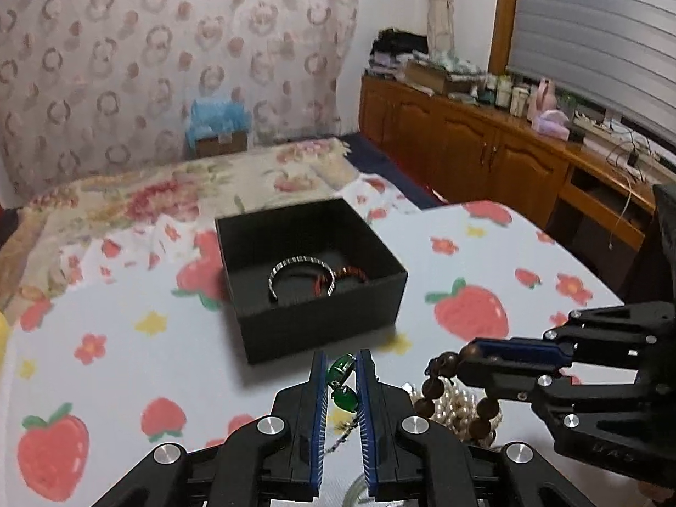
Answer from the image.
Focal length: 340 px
the black box near (329, 231) width, estimated: 149 mm
the white strawberry-print cloth near (137, 362)–the wooden sideboard near (463, 151) distance: 1647 mm
the white strawberry-print cloth near (137, 362) camera range: 232 mm
